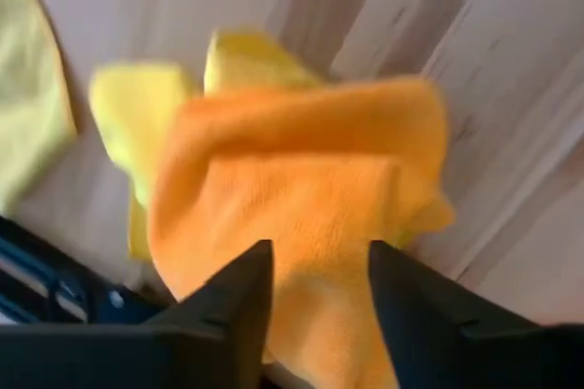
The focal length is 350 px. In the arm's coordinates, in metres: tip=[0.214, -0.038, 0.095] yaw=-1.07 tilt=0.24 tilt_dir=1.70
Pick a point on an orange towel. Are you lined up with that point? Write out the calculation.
Orange towel: pixel (302, 205)
Going straight down, the gripper lands at: (333, 234)
Offset right in the picture: about -0.013 m
Offset up in the picture: about 0.008 m
Picture right, in the arm's axes = (cos(yaw), sin(yaw)) = (cos(-1.07), sin(-1.07)) = (0.480, -0.877)
Picture up, in the arm's axes = (-sin(yaw), cos(yaw)) = (0.877, 0.480)
Move = offset right * picture right + offset up * picture up = -0.013 * (0.480, -0.877) + 0.008 * (0.877, 0.480) = (0.001, 0.015) m
Goal = tip + move = (0.214, -0.038) + (0.001, 0.015) = (0.215, -0.023) m
Distance to move = sqrt(0.001^2 + 0.015^2) = 0.015 m
Lined up (within 0.02 m)? 0.015 < 0.02, so yes
